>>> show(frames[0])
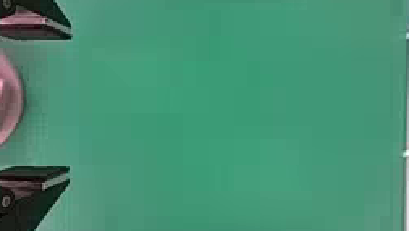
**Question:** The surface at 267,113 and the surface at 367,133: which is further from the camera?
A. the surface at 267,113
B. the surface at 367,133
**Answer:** B.

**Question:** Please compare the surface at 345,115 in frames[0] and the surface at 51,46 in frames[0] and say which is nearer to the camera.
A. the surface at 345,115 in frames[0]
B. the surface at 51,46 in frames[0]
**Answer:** B.

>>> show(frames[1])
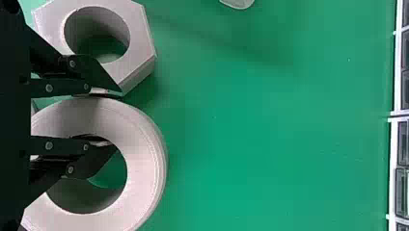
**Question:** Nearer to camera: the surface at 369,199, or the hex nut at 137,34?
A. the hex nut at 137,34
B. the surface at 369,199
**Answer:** A.

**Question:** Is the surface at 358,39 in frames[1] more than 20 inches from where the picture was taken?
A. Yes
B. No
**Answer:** B.

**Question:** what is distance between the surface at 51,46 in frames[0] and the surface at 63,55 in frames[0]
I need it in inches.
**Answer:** 0.5 inches.

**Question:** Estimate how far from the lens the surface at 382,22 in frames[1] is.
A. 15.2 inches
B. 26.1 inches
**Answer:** A.

